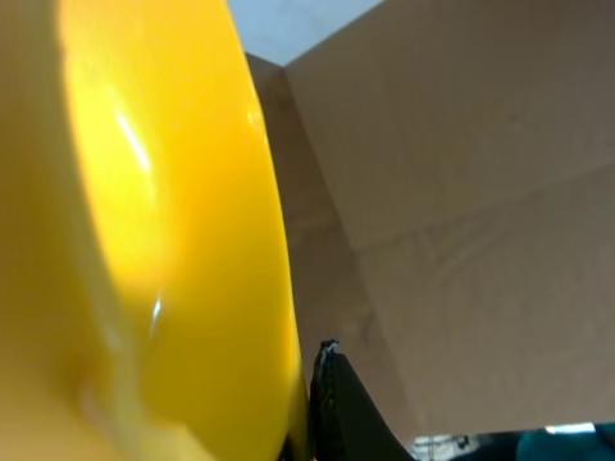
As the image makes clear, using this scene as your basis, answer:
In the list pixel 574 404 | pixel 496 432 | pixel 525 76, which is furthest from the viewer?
pixel 496 432

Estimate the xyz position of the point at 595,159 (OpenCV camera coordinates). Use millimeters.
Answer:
(438, -108, 623)

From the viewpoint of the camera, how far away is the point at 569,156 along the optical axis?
63.8 centimetres

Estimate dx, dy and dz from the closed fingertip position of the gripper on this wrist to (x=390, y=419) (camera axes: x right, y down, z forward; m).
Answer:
(0.151, 0.312, 0.661)

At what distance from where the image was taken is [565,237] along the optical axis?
2.168ft

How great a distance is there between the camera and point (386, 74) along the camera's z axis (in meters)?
0.751

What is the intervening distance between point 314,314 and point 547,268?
394 mm

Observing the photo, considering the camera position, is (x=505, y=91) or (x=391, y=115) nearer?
(x=505, y=91)

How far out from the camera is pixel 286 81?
863mm

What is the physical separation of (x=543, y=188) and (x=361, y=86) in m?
0.363

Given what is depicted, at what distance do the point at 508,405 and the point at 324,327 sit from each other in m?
0.392

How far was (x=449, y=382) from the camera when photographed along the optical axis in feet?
2.636

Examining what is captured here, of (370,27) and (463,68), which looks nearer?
(463,68)

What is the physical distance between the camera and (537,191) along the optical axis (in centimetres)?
66.7

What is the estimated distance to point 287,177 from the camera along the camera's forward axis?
28.54 inches

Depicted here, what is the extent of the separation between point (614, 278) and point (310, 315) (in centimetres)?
47.9

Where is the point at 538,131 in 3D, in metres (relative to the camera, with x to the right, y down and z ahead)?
(0.366, -0.157, 0.650)

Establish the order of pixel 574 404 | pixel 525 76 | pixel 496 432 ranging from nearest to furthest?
pixel 525 76, pixel 574 404, pixel 496 432

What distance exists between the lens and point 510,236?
698 mm

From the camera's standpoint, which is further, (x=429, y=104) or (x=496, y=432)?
(x=496, y=432)

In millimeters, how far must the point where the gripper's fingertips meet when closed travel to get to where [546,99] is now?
699

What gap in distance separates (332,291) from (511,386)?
14.66 inches

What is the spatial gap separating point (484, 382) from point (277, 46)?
2.413ft

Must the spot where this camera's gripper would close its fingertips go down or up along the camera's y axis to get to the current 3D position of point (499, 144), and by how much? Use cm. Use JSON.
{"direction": "up", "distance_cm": 17.6}

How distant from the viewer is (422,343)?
81.2 cm

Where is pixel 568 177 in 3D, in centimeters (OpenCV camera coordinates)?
(40.9, -8.3, 64.4)

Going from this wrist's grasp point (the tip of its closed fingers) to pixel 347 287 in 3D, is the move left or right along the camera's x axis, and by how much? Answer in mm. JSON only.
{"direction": "right", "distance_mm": 75}
